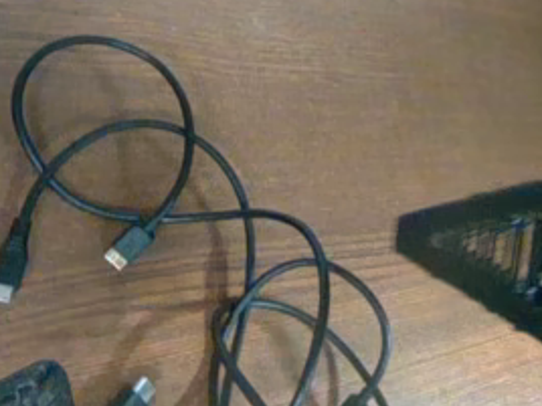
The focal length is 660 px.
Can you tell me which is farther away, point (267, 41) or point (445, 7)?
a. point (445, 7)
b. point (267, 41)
a. point (445, 7)
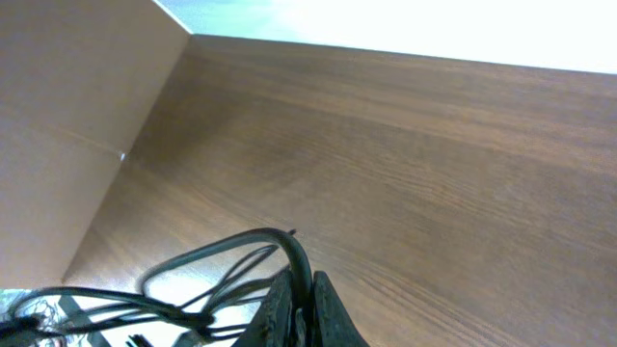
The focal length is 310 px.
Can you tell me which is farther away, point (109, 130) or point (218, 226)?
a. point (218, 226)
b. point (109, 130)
b. point (109, 130)
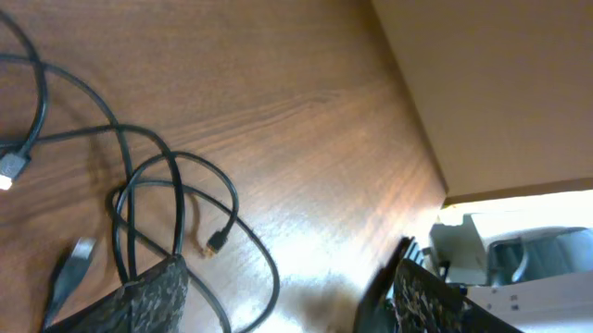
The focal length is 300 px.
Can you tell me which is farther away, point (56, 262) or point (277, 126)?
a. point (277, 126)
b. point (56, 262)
a. point (277, 126)
